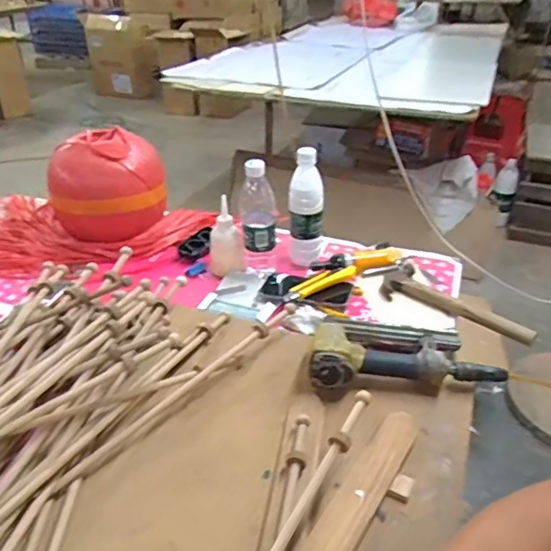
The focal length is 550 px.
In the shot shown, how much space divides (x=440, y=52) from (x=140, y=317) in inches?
80.47

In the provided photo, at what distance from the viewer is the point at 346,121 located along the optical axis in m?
1.931

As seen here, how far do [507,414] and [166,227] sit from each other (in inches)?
41.17

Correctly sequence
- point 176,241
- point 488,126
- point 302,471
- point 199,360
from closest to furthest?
point 302,471
point 199,360
point 176,241
point 488,126

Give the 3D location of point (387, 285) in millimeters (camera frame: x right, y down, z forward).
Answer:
(194, 18, 955)

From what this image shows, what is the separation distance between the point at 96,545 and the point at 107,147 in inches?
26.22

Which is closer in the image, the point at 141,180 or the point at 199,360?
the point at 199,360

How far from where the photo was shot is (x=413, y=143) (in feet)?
6.396

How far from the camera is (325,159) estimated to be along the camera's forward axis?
221.3cm

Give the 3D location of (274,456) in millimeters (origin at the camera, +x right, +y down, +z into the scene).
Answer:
(-1, 223, 679)

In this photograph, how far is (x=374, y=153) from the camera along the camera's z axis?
2036mm

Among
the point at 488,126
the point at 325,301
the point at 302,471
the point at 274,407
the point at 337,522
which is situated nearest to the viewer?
the point at 337,522

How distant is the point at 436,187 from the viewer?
6.221 feet

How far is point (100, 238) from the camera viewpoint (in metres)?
1.045

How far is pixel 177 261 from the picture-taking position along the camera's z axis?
3.387ft

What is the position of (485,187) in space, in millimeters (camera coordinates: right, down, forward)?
(718, -303, 1886)

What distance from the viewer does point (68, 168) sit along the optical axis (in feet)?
3.300

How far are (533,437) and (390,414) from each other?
909 mm

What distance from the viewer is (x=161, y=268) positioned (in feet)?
3.303

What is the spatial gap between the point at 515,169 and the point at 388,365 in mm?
1486

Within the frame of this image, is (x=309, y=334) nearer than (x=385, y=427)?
No

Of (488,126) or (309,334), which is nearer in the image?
(309,334)

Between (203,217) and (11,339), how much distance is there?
514mm
